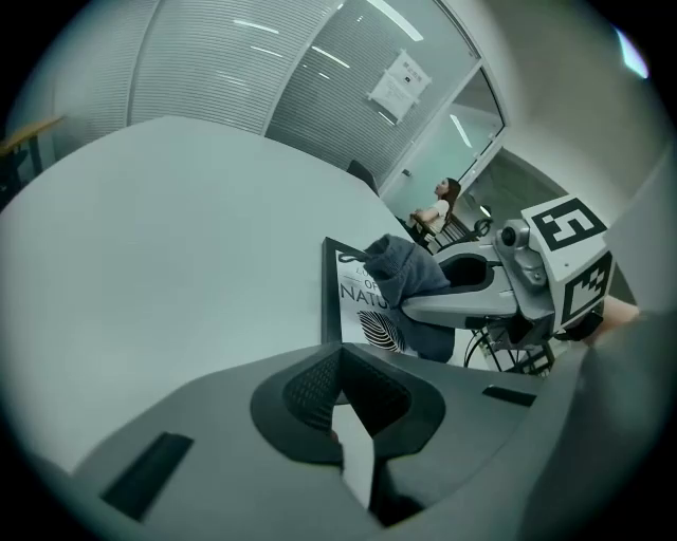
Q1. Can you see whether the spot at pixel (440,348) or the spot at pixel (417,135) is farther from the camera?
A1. the spot at pixel (417,135)

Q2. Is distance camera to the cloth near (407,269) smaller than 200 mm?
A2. yes

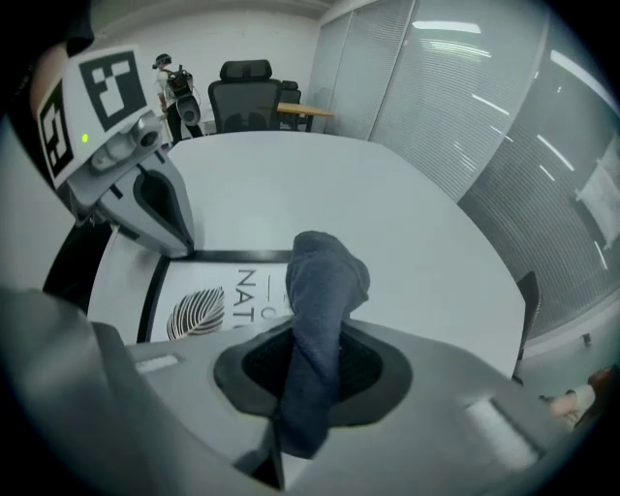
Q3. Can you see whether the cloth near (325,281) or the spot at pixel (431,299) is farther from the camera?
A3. the spot at pixel (431,299)

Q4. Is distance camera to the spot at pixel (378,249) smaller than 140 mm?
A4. no

